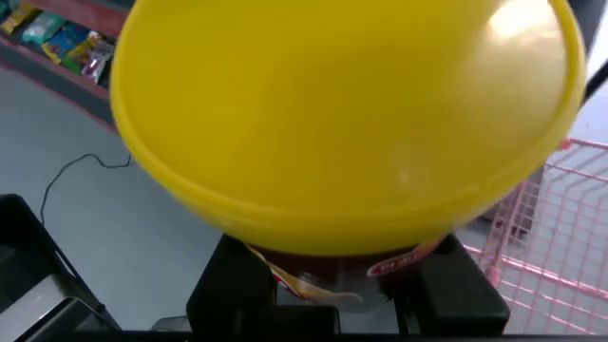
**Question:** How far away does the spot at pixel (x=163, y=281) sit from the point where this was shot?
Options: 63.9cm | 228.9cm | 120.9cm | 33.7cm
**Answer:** 120.9cm

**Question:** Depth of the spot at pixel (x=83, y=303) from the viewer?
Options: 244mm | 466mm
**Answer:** 466mm

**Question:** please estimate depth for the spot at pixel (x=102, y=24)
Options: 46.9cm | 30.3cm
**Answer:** 46.9cm

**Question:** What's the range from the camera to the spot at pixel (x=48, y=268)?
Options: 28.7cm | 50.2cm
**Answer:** 50.2cm

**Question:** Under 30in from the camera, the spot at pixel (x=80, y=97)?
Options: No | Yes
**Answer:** No

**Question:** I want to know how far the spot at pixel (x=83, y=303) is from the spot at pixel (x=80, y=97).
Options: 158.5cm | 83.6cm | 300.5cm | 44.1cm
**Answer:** 158.5cm

